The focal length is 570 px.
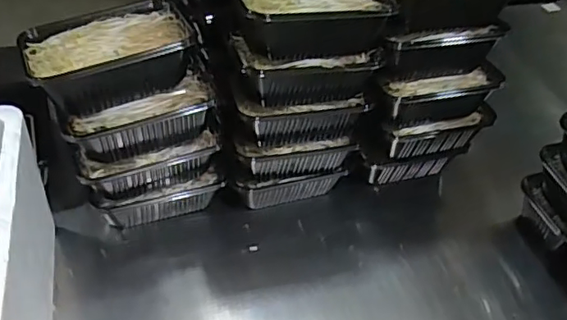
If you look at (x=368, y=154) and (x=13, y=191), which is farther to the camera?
(x=368, y=154)

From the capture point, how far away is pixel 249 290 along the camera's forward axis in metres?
0.709

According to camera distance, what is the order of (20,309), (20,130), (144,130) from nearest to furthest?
(20,309) → (20,130) → (144,130)

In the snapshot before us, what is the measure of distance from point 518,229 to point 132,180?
55.6cm

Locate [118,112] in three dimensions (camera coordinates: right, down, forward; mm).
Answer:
(-185, -54, 637)

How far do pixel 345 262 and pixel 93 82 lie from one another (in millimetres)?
390

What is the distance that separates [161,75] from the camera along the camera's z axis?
62.0cm

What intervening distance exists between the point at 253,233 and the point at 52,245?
25.4cm

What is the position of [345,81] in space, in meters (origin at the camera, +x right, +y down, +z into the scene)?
(0.073, -0.093, 0.677)

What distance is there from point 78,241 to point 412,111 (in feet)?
1.538

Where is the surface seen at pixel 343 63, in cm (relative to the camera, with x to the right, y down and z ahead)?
(6.9, -11.2, 66.0)

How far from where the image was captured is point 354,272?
2.454ft

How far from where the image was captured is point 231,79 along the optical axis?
0.682m

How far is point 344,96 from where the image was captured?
2.281 feet

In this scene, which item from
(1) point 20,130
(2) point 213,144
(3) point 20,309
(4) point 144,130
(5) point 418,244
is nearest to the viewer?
(3) point 20,309

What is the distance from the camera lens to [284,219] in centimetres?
80.7

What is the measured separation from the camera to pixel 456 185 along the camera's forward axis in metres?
0.932

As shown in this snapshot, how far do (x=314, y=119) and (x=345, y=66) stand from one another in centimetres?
8.8

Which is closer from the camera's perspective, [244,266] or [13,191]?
[13,191]

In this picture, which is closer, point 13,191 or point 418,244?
point 13,191

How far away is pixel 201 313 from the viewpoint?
681 millimetres

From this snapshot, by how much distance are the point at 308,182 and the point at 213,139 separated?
0.156 m

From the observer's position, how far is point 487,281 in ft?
2.508
